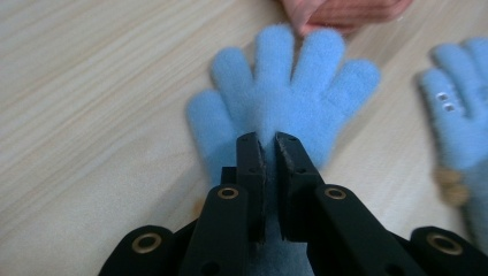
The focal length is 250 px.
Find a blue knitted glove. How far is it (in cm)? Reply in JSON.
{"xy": [455, 83], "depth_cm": 14.8}
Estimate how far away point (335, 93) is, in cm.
12.3
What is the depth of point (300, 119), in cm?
11.2
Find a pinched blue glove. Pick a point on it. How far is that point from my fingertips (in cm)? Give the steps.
Where the fingertips would meet: pixel (265, 154), depth ≈ 11.4 cm
Pinched blue glove: pixel (266, 101), depth ≈ 11.2 cm
Forward = object depth - fingertip depth = 11.2 - 11.4 = -0.2 cm
Right of the fingertips ≈ 0.0 cm
Down from the fingertips ≈ -2.4 cm
Distance = sqrt(forward^2 + right^2 + down^2) = sqrt((-0.2)^2 + 0.0^2 + (-2.4)^2) = 2.4 cm
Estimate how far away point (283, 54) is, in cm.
12.8
